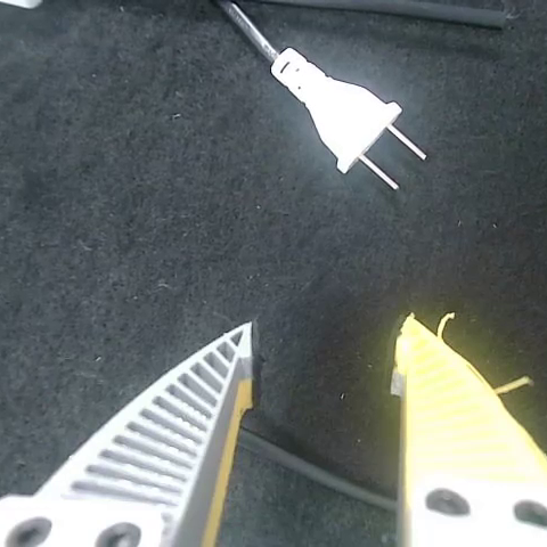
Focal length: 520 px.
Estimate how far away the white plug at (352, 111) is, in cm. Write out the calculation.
Physical span: about 2.3 cm
Endpoints: (319, 135), (375, 96)
Span in pixels = sqrt((375 - 319)^2 + (135 - 96)^2) = 68 px
Depth = focal length * physical span / span in pixels = 520 * 2.3 / 68 = 17.6 cm
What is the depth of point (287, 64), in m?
0.173
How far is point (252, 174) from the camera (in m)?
0.169
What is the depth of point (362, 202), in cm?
16.8
